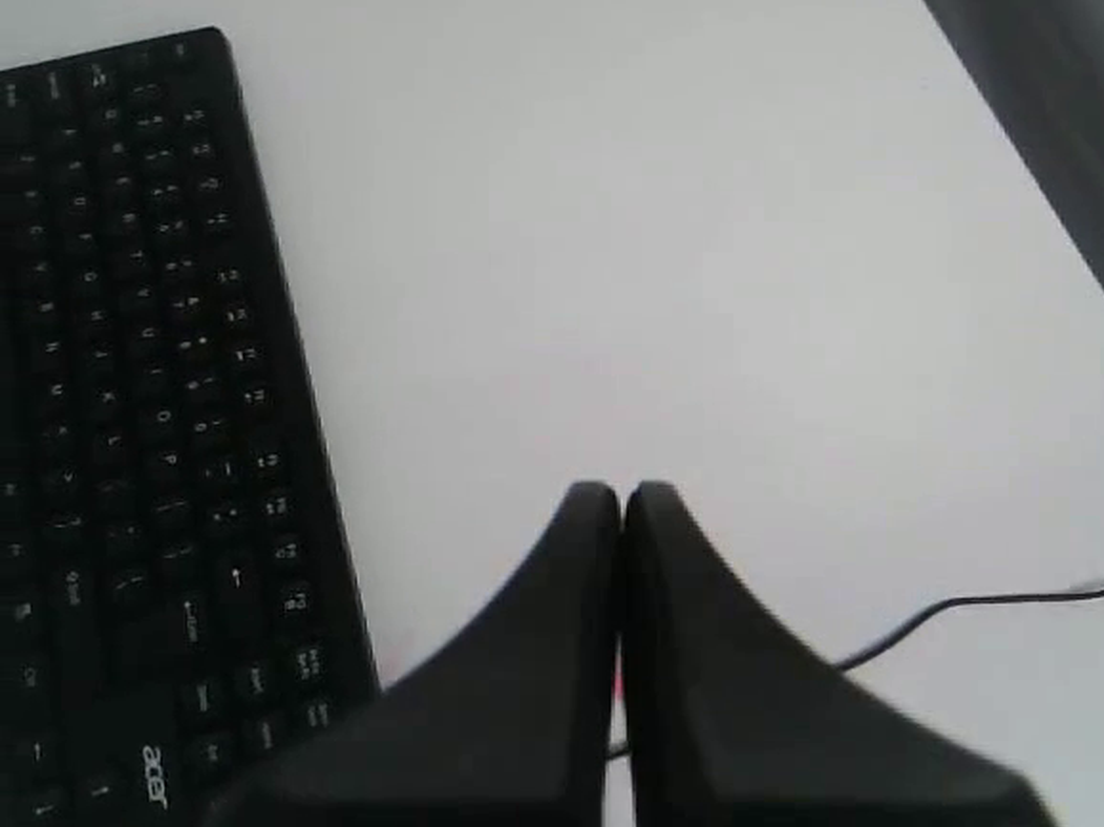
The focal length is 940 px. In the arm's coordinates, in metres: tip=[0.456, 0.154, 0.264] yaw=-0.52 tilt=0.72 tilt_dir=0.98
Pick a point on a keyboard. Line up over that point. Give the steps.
Keyboard: at (184, 636)
Going straight down, the gripper lands at: (553, 661)
Gap right in the image ≈ -0.137 m
Gap up in the image ≈ 0.007 m
Image right, in the arm's axes = (cos(yaw), sin(yaw)) = (cos(-0.52), sin(-0.52)) = (0.868, -0.497)
Image up, in the arm's axes = (-sin(yaw), cos(yaw)) = (0.497, 0.868)
Move = gap right · image right + gap up · image up = -0.137 · (0.868, -0.497) + 0.007 · (0.497, 0.868) = (-0.115, 0.074) m
Goal = tip + move = (0.456, 0.154) + (-0.115, 0.074) = (0.341, 0.228) m
Distance to move = √((-0.115)² + 0.074²) = 0.137 m
Lined up before moving (within 0.02 m)? 0.137 ≥ 0.02, so no
